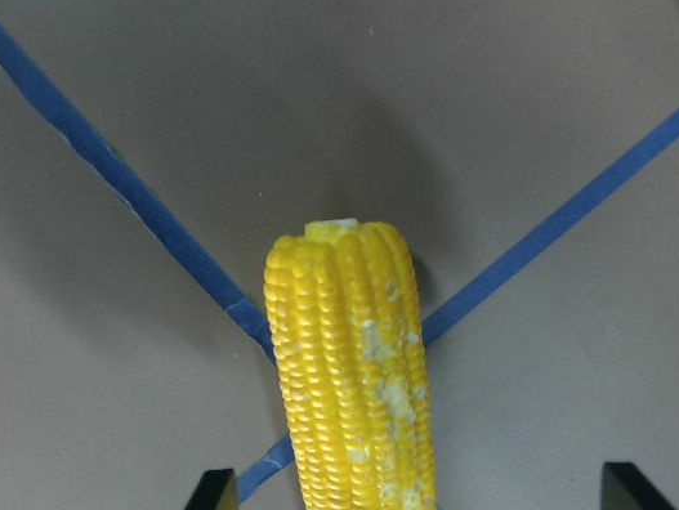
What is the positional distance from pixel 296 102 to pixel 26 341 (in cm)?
13.0

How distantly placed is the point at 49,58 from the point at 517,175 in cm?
17.3

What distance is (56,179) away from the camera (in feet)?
0.696

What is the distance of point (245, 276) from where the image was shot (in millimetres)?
226

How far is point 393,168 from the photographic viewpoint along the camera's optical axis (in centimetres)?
22.6

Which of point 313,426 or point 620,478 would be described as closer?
point 620,478

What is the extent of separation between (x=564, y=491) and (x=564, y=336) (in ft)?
0.238

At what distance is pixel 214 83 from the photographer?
214mm

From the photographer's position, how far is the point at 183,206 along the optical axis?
0.720ft

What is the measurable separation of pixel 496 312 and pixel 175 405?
0.132 meters

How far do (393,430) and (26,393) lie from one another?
5.33 inches

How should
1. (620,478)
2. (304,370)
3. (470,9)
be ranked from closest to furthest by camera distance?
(620,478)
(304,370)
(470,9)

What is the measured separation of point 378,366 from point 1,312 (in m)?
0.136

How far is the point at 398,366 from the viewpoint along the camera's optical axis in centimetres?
19.2

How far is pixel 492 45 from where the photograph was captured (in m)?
0.223

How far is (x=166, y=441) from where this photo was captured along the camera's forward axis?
0.764ft

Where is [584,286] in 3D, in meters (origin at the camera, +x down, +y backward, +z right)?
(0.013, -0.245, 0.102)

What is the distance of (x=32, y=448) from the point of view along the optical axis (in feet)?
0.744

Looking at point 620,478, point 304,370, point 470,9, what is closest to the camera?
point 620,478

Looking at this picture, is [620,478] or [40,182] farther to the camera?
[40,182]

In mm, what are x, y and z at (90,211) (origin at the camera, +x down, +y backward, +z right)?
(-15, -215, -87)

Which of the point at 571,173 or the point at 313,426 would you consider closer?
the point at 313,426

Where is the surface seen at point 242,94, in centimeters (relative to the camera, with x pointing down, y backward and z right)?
(-5.7, -21.5, -3.4)
